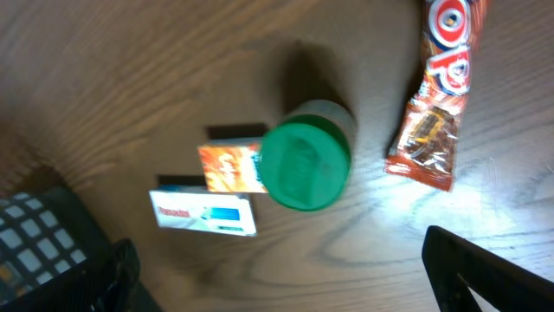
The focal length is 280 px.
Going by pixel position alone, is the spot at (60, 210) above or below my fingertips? The spot at (60, 210) appears above the fingertips in the 2D image.
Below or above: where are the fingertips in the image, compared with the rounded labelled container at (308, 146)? In the image, the fingertips are below the rounded labelled container at (308, 146).
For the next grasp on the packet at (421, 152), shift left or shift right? Right, no doubt.
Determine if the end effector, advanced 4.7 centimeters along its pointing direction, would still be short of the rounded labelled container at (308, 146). yes
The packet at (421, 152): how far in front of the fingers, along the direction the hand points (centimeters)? The packet at (421, 152) is 12.9 centimeters ahead.
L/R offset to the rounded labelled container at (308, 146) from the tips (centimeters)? Estimate: 2.2 centimeters right.
